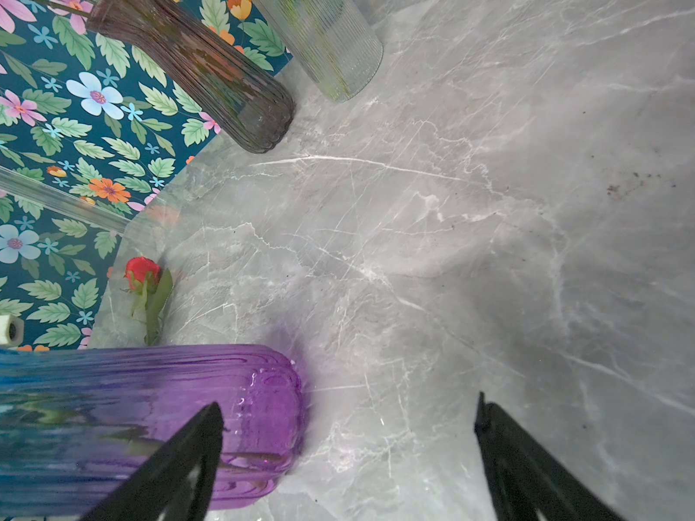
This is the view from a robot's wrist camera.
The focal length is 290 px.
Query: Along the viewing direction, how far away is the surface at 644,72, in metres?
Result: 0.168 metres
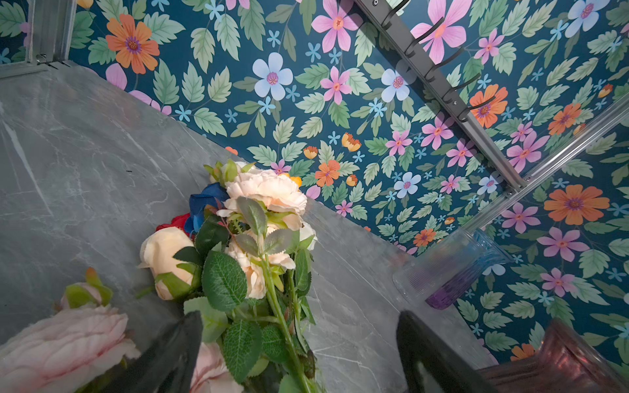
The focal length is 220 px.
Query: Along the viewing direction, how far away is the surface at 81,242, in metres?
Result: 0.207 metres
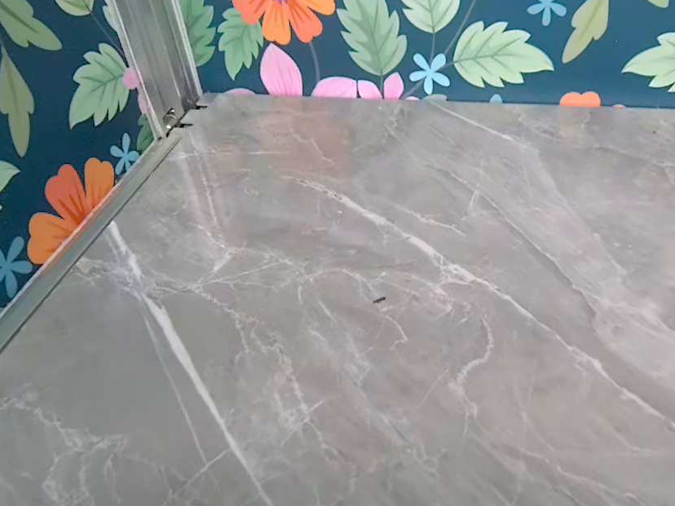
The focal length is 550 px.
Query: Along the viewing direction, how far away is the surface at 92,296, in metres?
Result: 0.300 metres
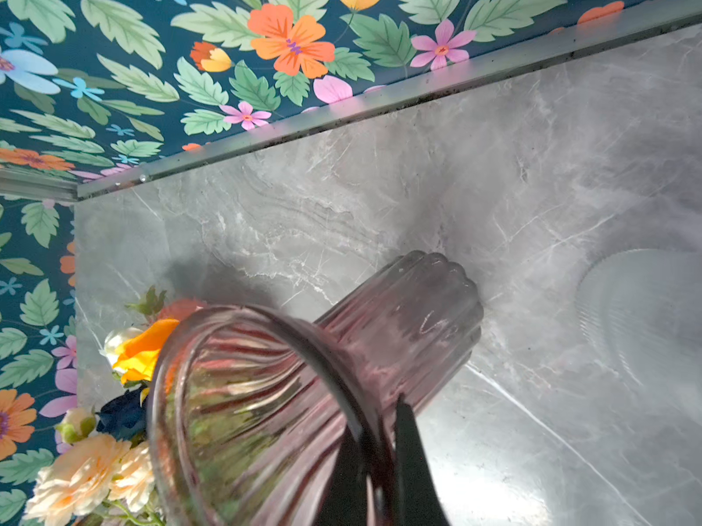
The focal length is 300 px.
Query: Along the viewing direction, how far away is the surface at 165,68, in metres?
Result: 0.296 metres
